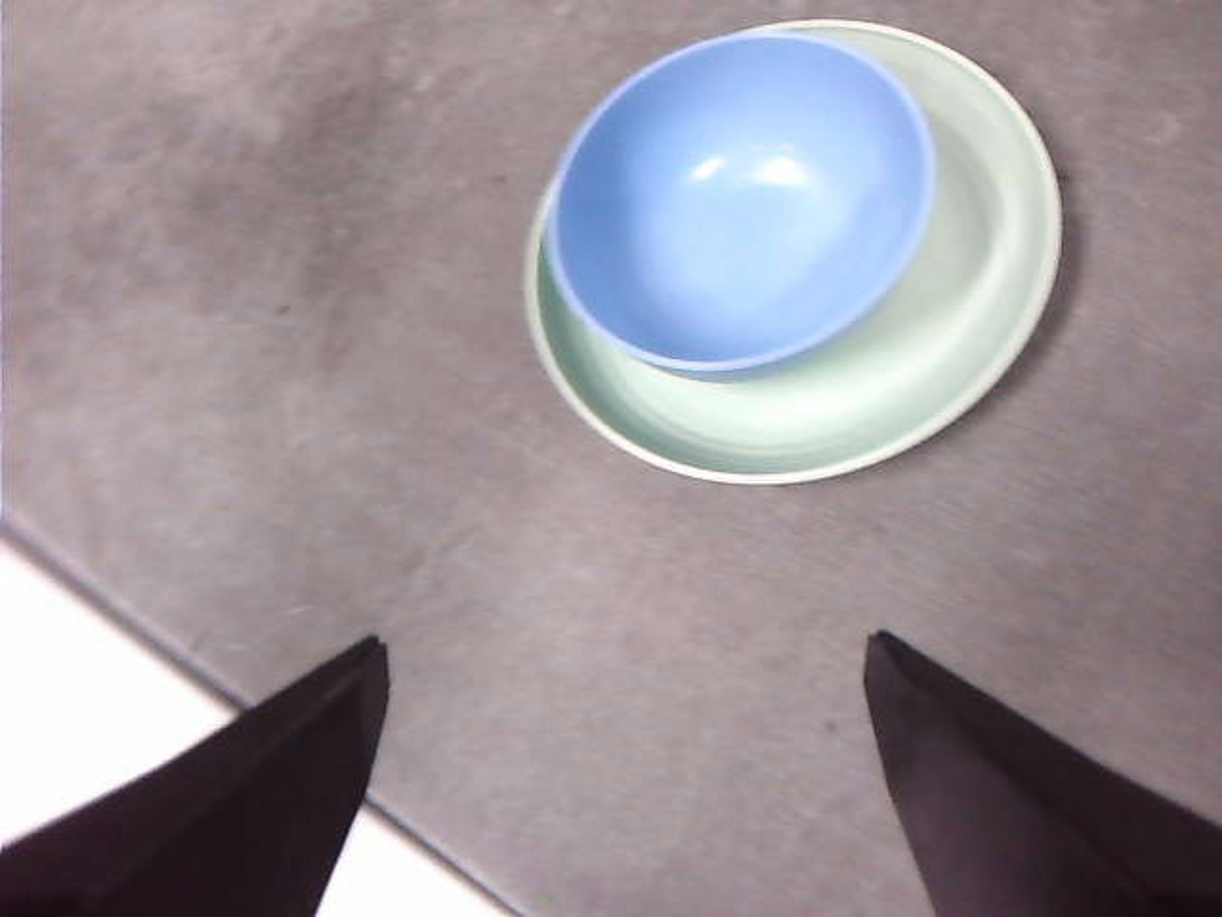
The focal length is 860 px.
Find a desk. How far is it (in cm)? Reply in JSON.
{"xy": [230, 287], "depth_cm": 43.3}
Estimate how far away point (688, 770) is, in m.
0.305
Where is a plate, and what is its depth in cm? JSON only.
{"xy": [957, 327], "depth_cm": 32.7}
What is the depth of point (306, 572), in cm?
37.1
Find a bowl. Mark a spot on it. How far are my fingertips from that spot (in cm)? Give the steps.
Where the fingertips would meet: pixel (633, 662), depth ≈ 12.3 cm
Bowl: pixel (739, 203), depth ≈ 37.7 cm
Forward = object depth - fingertip depth = 37.7 - 12.3 = 25.4 cm
Right of the fingertips ≈ 4.9 cm
Down from the fingertips ≈ -14.0 cm
Distance = sqrt(forward^2 + right^2 + down^2) = sqrt(25.4^2 + 4.9^2 + (-14.0)^2) = 29.4 cm
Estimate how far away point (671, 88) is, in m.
0.354
